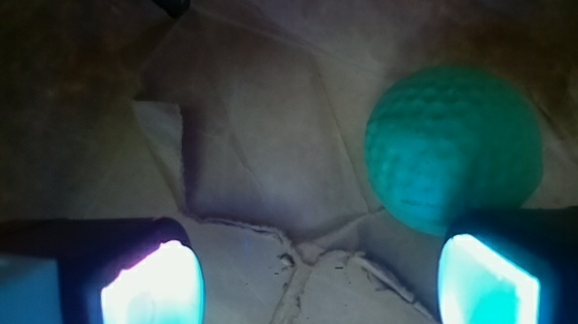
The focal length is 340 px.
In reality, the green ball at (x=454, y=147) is 38 millimeters wide.
